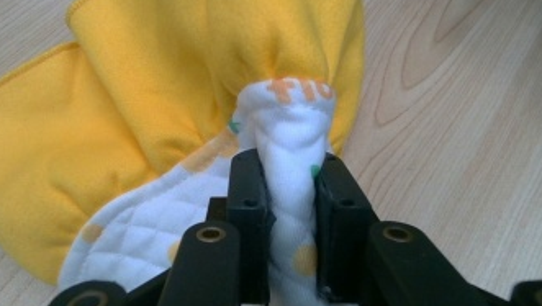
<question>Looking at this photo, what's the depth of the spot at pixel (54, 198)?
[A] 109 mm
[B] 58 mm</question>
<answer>[A] 109 mm</answer>
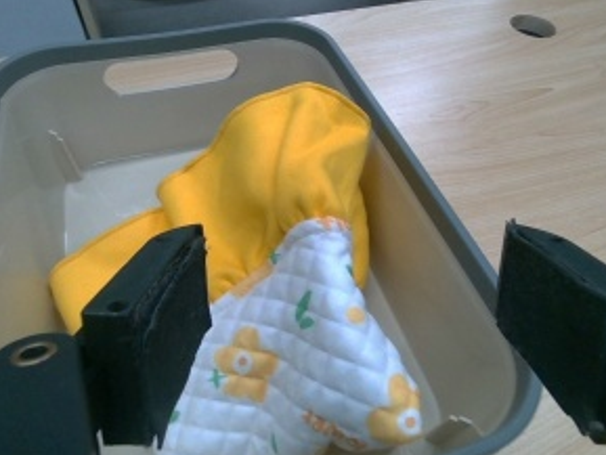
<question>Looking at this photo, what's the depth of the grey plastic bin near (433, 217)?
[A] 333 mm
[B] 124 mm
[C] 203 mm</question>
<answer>[C] 203 mm</answer>
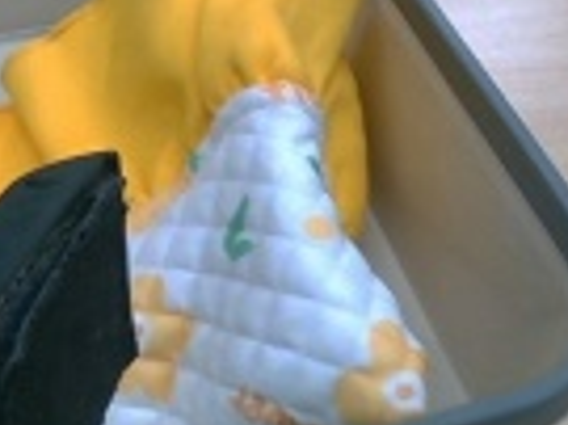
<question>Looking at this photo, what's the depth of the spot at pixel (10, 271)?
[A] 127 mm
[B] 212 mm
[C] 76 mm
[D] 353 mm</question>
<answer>[C] 76 mm</answer>
